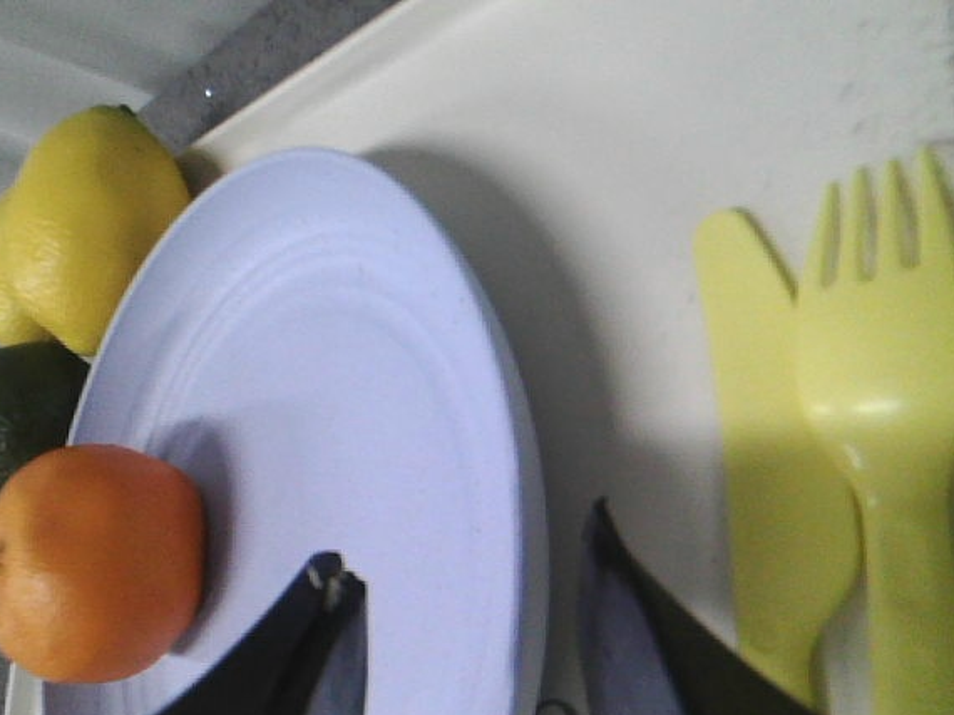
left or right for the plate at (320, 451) left
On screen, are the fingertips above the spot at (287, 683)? yes
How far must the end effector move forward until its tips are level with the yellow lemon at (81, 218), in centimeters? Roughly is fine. 19
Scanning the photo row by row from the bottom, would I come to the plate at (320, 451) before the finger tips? no
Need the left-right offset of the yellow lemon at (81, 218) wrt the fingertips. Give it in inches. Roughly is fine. 5 left
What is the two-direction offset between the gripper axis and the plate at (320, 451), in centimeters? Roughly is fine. 4 left and 3 down
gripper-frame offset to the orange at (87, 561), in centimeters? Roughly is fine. 10 left, 6 down and 10 forward
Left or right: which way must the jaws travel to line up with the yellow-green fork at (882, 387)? right
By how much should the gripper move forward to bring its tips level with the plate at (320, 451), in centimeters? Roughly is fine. 12
